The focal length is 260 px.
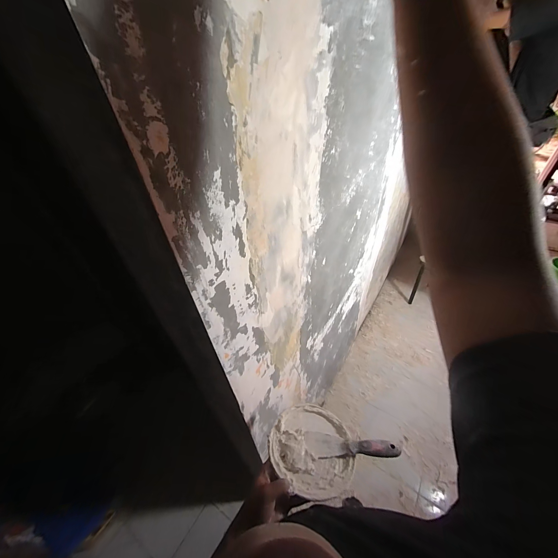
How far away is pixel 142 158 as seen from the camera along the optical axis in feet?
0.679

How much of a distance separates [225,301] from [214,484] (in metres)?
1.590

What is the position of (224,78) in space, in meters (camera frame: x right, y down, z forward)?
(-0.054, -0.197, 0.252)

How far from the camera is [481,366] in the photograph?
21.5cm

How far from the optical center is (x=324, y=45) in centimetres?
37.5

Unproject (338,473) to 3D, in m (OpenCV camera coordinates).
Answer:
(0.119, 0.384, 0.507)

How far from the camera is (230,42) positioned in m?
0.244

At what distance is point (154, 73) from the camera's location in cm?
19.6

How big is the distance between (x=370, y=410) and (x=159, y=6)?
77.21 inches

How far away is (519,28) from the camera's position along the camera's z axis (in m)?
1.216

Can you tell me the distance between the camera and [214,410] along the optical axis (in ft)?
5.259

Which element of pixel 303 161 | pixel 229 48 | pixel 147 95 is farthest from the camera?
pixel 303 161

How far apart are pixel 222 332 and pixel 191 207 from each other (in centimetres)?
20.1

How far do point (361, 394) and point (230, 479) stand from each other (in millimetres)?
956

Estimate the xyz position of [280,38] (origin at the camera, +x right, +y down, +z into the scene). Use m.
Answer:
(0.002, -0.280, 0.300)

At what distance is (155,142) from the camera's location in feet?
0.699

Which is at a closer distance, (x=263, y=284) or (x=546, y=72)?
(x=263, y=284)

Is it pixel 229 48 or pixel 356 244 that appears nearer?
pixel 229 48

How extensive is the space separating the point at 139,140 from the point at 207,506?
5.989 ft

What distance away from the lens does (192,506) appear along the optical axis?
4.559 feet

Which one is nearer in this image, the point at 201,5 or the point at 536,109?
the point at 201,5

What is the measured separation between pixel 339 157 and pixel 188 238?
432 mm

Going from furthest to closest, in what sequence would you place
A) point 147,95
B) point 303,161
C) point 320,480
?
1. point 320,480
2. point 303,161
3. point 147,95
